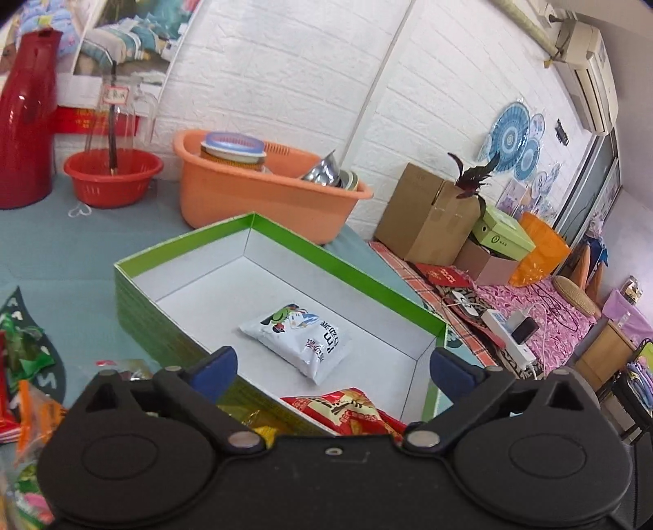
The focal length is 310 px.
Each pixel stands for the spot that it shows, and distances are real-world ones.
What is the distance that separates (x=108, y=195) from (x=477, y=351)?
74.1cm

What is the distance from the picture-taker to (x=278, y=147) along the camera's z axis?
1.934ft

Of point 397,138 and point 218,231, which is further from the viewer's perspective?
point 397,138

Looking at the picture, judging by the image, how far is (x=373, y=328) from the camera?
36.6 cm

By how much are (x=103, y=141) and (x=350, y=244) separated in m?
0.505

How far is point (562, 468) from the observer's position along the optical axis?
0.040m

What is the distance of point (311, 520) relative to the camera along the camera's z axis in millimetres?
39

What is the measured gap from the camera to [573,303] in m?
1.379

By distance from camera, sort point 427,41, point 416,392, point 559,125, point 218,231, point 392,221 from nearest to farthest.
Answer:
point 416,392
point 218,231
point 427,41
point 392,221
point 559,125

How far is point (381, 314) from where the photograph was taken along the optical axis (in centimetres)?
35.7

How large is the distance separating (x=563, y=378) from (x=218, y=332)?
0.918 feet

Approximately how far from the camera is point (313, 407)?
0.204m

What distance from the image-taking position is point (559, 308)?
121.4 centimetres

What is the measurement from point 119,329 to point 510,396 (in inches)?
11.66

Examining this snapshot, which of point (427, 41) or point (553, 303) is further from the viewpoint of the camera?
point (553, 303)

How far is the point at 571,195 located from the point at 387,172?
67.40 inches

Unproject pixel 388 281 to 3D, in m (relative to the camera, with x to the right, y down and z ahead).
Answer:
(0.093, 0.002, 0.520)

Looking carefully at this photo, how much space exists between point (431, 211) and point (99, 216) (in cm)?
73.1

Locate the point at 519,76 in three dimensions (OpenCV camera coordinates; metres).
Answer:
(0.672, -0.741, 0.762)

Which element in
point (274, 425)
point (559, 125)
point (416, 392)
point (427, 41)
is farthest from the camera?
point (559, 125)

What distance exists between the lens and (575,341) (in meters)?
0.969

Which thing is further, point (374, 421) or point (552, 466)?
point (374, 421)

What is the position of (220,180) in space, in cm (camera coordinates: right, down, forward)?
(-14.7, -12.7, 35.7)
